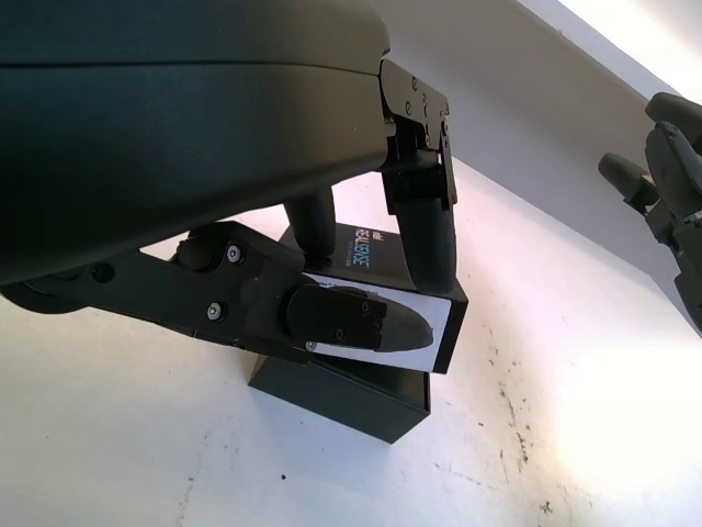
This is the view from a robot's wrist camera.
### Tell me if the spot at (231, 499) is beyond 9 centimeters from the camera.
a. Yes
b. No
a.

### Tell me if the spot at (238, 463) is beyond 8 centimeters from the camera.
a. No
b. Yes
b.

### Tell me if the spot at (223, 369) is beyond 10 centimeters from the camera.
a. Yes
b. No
a.

